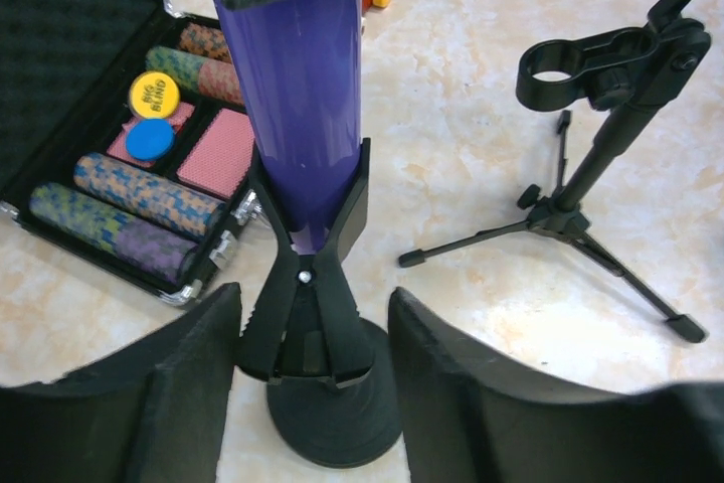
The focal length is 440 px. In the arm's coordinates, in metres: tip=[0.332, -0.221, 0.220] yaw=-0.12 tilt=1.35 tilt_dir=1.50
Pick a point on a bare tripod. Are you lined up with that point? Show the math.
Bare tripod: pixel (630, 65)
Going straight down, the gripper lands at: (310, 298)
Offset right in the image ≈ 0.142 m
Offset up in the image ≈ 0.108 m
Image right, in the arm's axes = (cos(yaw), sin(yaw)) = (cos(-0.12), sin(-0.12)) = (0.993, -0.120)
Image up, in the arm's axes = (-sin(yaw), cos(yaw)) = (0.120, 0.993)
Move = offset right × image right + offset up × image up = 0.142 × (0.993, -0.120) + 0.108 × (0.120, 0.993) = (0.154, 0.090) m
Target = tip + move = (0.332, -0.221) + (0.154, 0.090) = (0.486, -0.131) m
Length of the move = √(0.154² + 0.090²) = 0.178 m
Lined up (within 0.02 m)? 0.178 ≥ 0.02, so no
